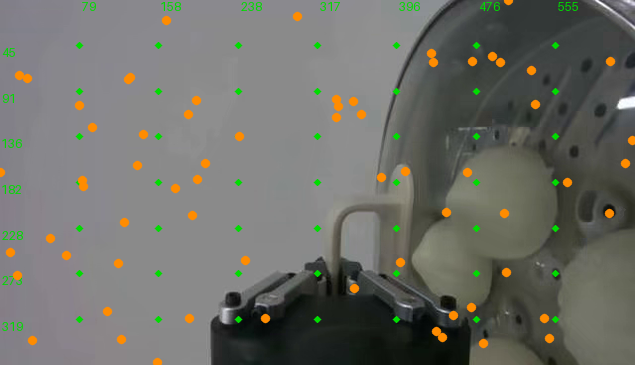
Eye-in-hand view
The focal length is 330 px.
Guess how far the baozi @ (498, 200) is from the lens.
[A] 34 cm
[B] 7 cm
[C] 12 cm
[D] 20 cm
[D]
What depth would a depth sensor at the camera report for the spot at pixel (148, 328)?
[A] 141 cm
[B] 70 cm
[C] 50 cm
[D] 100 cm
[C]
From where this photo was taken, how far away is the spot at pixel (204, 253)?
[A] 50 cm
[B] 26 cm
[A]
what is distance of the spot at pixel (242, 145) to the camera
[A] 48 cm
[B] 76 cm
[A]
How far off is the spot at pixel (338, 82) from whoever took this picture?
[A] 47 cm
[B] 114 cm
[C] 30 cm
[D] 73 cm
[A]
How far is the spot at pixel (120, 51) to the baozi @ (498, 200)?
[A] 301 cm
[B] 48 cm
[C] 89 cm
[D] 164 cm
[B]
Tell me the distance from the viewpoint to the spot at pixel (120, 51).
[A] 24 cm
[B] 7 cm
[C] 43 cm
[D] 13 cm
[C]
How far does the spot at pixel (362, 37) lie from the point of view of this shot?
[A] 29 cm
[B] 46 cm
[B]
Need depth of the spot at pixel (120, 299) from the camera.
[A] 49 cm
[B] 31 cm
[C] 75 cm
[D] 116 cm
[A]
